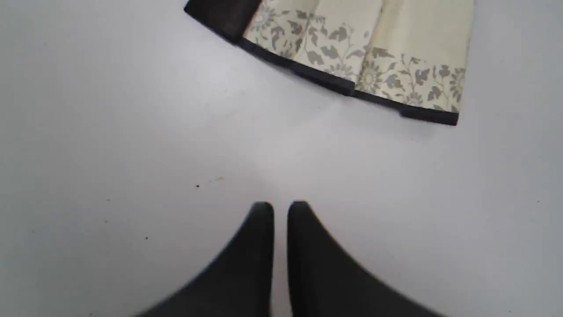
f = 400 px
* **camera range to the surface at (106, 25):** 20 cm.
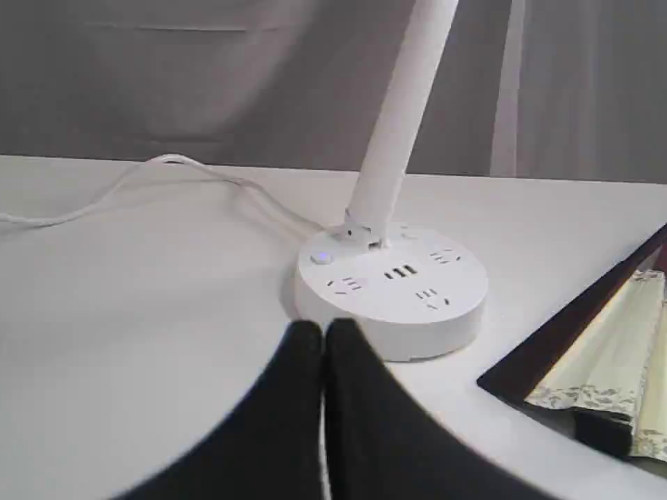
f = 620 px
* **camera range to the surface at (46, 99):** 145 cm.
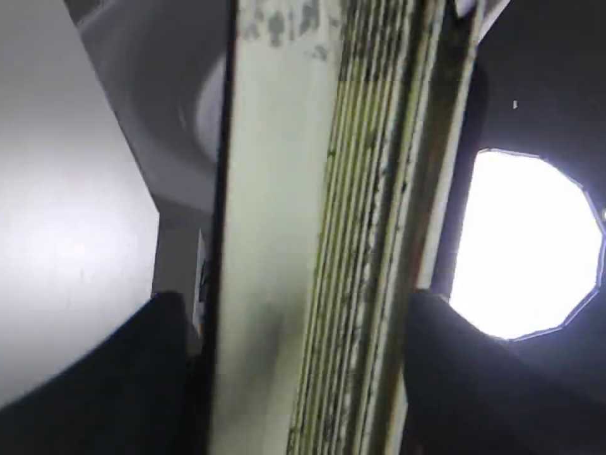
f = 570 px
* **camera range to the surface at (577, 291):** 265 cm.
